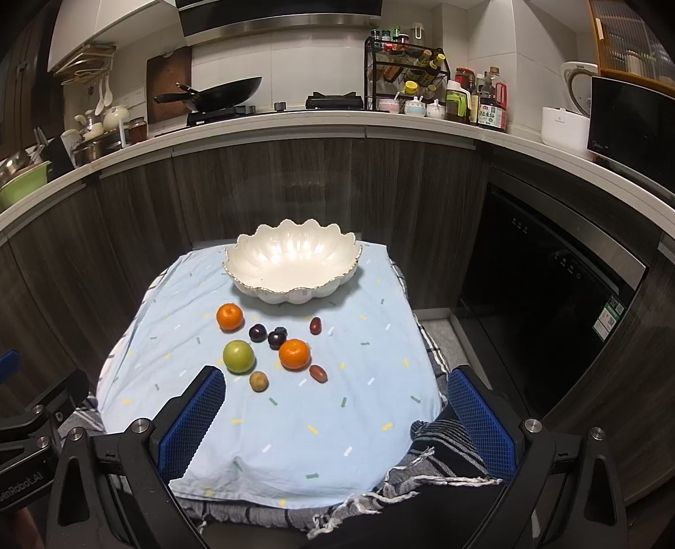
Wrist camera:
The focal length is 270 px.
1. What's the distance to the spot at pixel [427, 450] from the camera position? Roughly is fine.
Maybe 21 centimeters.
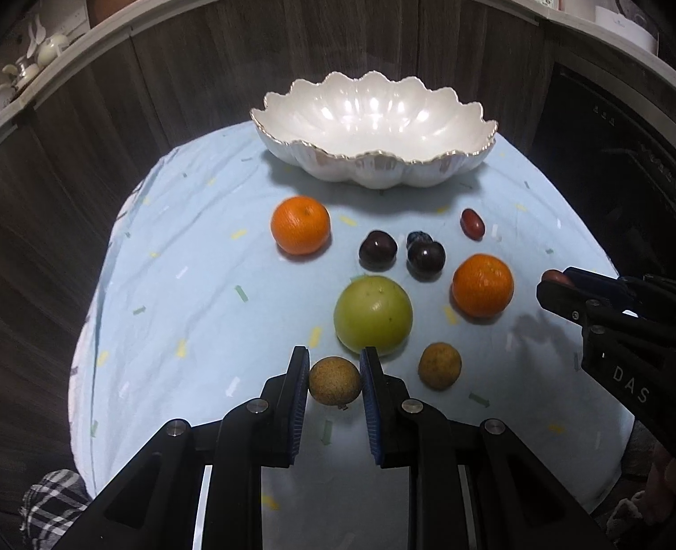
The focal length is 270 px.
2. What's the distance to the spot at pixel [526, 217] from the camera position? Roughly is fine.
Maybe 24 centimeters.
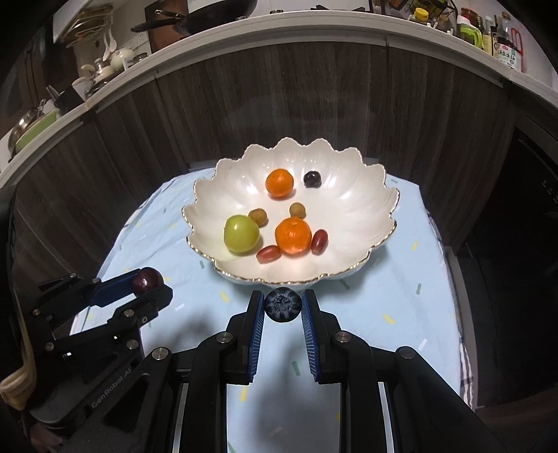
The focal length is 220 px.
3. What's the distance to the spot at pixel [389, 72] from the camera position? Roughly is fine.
Maybe 32 centimeters.
